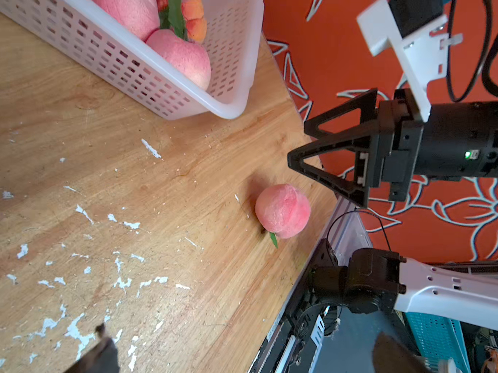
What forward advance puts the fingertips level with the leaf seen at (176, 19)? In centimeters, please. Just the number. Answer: 25.1
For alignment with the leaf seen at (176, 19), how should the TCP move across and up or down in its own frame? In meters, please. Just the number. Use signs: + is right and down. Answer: [-0.063, -0.141]
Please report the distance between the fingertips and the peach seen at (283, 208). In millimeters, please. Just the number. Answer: 267
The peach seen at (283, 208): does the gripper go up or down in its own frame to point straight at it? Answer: down
